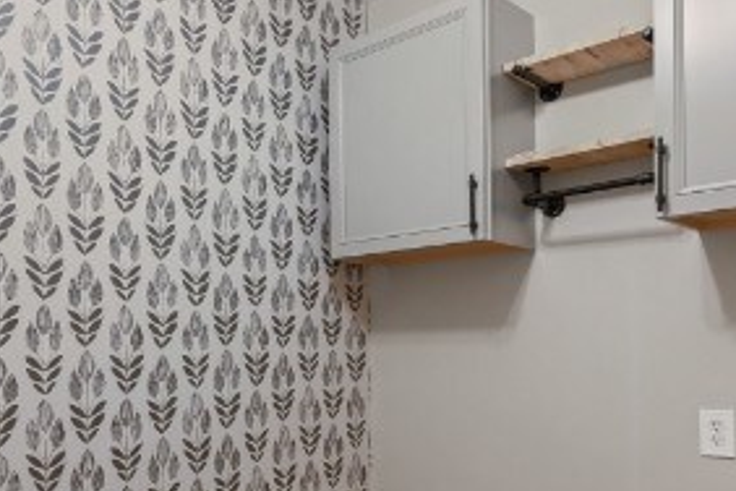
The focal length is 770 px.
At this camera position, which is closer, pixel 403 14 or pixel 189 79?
pixel 189 79

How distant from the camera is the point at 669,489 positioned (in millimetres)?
2194

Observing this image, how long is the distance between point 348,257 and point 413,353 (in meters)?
0.43

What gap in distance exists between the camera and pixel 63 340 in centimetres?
191

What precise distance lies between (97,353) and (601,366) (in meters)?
1.45

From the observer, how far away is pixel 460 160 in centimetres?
243

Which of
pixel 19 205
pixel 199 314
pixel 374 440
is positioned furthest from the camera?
pixel 374 440

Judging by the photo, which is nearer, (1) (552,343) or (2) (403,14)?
(1) (552,343)

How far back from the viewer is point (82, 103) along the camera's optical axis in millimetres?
2043

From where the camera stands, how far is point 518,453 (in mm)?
2481

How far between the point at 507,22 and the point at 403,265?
0.84 m

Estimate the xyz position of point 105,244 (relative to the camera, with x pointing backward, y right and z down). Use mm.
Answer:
(-2046, -722, -6)

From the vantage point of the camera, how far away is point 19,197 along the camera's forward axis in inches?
73.4

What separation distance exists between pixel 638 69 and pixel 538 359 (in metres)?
0.86

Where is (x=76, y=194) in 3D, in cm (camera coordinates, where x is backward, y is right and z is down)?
(-200, -78, -14)

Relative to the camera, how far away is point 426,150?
2497 mm

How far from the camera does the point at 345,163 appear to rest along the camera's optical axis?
269 centimetres

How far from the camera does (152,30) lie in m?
2.27

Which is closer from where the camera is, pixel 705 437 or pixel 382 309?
pixel 705 437

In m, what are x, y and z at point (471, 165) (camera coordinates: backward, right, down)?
(-2.40, 0.28, -0.22)

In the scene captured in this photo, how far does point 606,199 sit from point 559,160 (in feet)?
0.61

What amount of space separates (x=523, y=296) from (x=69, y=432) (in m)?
1.45

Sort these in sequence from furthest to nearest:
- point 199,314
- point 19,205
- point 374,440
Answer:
1. point 374,440
2. point 199,314
3. point 19,205
